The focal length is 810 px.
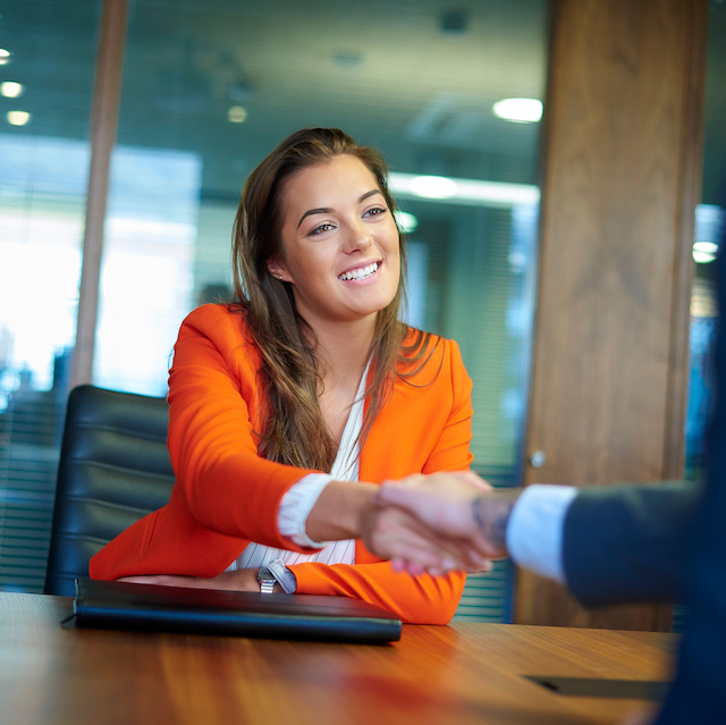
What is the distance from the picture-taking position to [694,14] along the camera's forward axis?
10.2ft

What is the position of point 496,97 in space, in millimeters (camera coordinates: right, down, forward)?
(505, -1006, 3088)

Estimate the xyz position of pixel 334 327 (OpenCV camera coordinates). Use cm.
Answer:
(-6, -7, 171)

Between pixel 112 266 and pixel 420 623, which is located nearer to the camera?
pixel 420 623

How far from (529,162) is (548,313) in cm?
59

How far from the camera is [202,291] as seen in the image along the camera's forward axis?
284 centimetres

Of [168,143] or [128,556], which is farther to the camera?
[168,143]

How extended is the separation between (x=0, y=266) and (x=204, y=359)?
5.47 ft

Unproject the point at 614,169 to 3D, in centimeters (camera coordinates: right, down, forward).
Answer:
(94, -72, 303)

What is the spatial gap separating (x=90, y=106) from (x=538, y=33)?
5.47 ft

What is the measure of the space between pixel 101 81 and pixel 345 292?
1649mm

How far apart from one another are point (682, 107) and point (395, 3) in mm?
1151

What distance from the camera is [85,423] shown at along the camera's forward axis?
1714 mm

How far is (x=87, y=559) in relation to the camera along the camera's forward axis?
162 cm

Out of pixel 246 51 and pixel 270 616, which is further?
pixel 246 51

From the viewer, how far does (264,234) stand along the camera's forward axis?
1.77m

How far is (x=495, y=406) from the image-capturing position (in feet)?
9.84

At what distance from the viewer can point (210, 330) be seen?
148 centimetres

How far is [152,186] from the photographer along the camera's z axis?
2834mm

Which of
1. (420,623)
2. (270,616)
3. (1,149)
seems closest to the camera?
(270,616)

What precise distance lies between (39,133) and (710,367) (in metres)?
2.83

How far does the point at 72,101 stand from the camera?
2791 mm

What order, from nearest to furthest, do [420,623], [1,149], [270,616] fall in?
[270,616]
[420,623]
[1,149]
